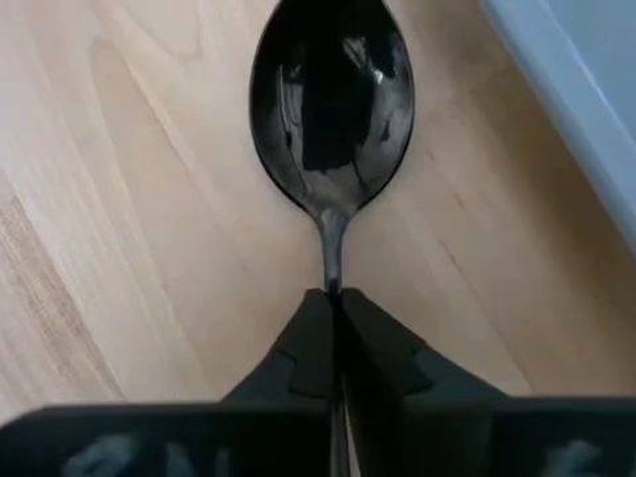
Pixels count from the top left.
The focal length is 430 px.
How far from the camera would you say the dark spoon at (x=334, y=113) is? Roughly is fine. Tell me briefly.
Approximately 4 inches.

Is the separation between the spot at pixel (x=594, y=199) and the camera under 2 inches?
No

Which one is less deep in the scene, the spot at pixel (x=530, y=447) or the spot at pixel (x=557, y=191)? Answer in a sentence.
That's the spot at pixel (x=530, y=447).

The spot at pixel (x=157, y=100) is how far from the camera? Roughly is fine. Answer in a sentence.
I'd say 4 inches.

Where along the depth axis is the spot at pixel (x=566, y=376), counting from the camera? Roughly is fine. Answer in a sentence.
It's 4 inches away.

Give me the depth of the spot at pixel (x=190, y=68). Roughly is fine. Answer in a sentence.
It's roughly 4 inches from the lens.

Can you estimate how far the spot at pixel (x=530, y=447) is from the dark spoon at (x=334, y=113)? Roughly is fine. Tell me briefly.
About 3 inches, straight-line.

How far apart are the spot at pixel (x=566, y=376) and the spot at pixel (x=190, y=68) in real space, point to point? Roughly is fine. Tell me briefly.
approx 4 inches

